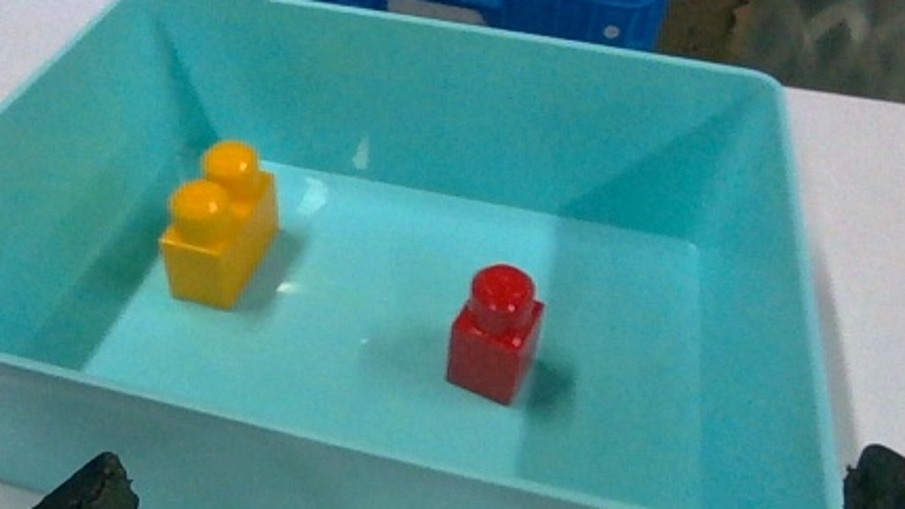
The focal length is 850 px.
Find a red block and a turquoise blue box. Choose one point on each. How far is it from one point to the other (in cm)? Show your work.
Red block: pixel (494, 338), depth ≈ 34.1 cm
Turquoise blue box: pixel (657, 476), depth ≈ 34.0 cm
Gap across the image ≈ 8.5 cm
Depth gap = 34.1 - 34.0 = 0.1 cm
Total distance = √(gap across the image² + depth gap²) = √(8.5² + 0.1²) = 8.5 cm
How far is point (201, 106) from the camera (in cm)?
45.9
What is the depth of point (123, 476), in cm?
9.4
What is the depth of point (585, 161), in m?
0.42
